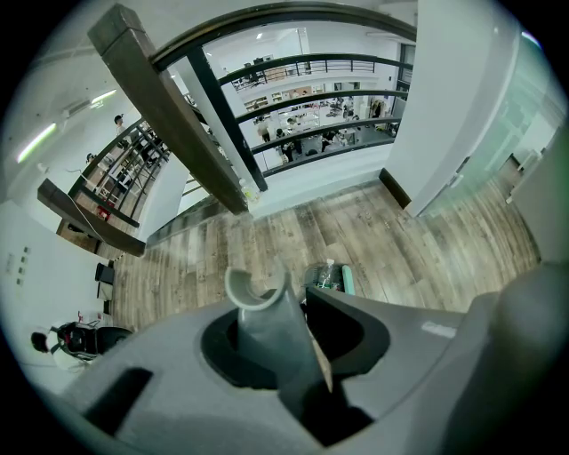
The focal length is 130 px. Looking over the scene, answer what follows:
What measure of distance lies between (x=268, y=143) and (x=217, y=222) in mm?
747

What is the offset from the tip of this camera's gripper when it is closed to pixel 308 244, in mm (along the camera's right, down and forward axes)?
(116, 63, 705)

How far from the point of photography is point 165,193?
1742 mm

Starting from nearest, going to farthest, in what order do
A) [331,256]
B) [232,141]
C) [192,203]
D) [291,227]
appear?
[232,141] → [331,256] → [291,227] → [192,203]

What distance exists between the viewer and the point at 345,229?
0.808 meters

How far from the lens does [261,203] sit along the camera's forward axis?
906 mm

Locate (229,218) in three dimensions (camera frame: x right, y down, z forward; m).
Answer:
(-0.470, -0.063, 1.035)

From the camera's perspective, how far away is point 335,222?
84.3 cm

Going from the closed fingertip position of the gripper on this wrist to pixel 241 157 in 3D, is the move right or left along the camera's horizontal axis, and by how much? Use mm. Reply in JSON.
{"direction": "left", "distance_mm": 266}

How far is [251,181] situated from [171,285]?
1.089 metres

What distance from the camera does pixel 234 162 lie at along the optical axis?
838mm

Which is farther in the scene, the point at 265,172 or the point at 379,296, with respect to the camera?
the point at 265,172

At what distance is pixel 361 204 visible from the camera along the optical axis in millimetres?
860

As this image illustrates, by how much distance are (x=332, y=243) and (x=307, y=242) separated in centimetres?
15.2

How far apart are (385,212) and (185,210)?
8.835ft

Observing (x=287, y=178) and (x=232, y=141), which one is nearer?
(x=232, y=141)

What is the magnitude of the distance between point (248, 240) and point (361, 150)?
116.1 cm

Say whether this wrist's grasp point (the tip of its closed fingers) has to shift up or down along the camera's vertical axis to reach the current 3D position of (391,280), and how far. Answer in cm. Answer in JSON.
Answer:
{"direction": "down", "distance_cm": 25.4}

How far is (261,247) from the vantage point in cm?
86.8

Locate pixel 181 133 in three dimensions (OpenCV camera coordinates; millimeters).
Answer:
(-466, -406, 429)

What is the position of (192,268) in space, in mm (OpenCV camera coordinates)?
(-746, 337, 897)

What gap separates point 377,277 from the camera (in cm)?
64.2

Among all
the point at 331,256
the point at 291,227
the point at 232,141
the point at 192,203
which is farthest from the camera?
the point at 192,203

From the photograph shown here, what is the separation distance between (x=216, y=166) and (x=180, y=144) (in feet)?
0.711

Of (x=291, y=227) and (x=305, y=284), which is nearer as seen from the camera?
(x=305, y=284)

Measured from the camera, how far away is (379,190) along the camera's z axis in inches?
34.73

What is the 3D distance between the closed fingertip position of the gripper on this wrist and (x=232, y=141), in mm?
734
